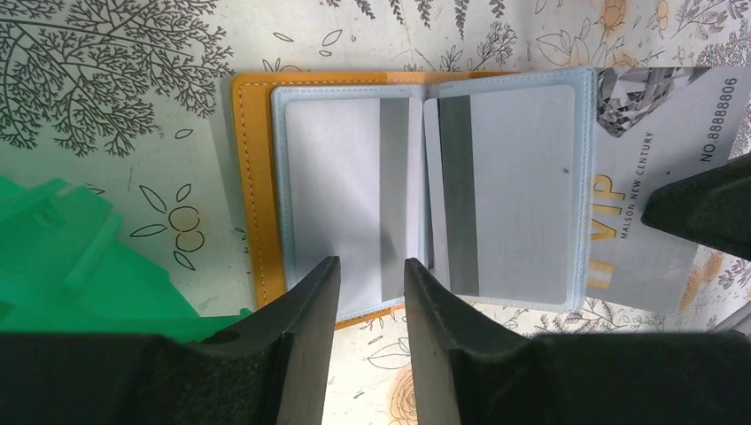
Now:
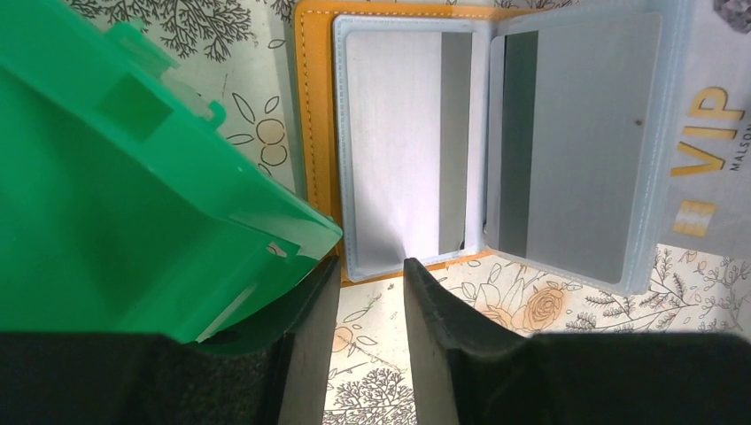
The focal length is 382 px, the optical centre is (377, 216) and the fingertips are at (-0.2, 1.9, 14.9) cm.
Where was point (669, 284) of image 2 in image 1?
[599, 311]
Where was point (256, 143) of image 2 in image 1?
[169, 232]
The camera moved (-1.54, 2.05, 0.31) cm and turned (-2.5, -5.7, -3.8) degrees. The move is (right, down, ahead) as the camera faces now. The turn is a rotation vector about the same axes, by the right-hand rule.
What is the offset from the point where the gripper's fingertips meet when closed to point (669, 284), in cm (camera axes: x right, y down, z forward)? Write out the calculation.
In image 1: (599, 311)
Lens distortion: small
With the camera's turn undone = (599, 311) rotated by (2.5, 5.7, 3.8) degrees = (643, 316)
Parallax in y = 316 - 284 = 32 px
Pixels from centre = 316 - 216 = 100 px
Depth = (focal length × move down - pixels from centre × move ahead) / parallax = (382 × 2.05 - 100 × 0.31) / 32 = (783.1 - 31) / 32 = 752.1 / 32 = 23.5 cm
Right of the camera ≈ 18.3 cm
Down from the camera ≈ 4.3 cm
From the fingertips = (right, down, depth) - fingertips = (18.3, 4.3, 23.5) - (-0.2, 1.9, 14.9) = (18.5, 2.4, 8.6) cm
Would closing now pinch that exact spot? no
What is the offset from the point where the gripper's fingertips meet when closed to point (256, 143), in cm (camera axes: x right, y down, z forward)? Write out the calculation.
In image 1: (169, 232)
Lens distortion: small
With the camera's turn undone = (169, 232) rotated by (2.5, 5.7, 3.8) degrees = (216, 203)
Parallax in y = 203 - 143 = 60 px
Pixels from centre = 203 - 216 = -13 px
Depth = (focal length × move down - pixels from centre × move ahead) / parallax = (382 × 2.05 - (-13) × 0.31) / 60 = (783.1 - (-4.03)) / 60 = 787.13 / 60 = 13.1 cm
Right of the camera = (x - centre x) × depth / focal length = (256 - 377) × 13.1 / 382 = -4.1 cm
Down from the camera = (y - centre y) × depth / focal length = (143 - 216) × 13.1 / 382 = -2.5 cm
From the fingertips = (right, down, depth) - fingertips = (-4.1, -2.5, 13.1) - (-0.2, 1.9, 14.9) = (-3.9, -4.4, -1.8) cm
Would closing now pinch that exact spot? no
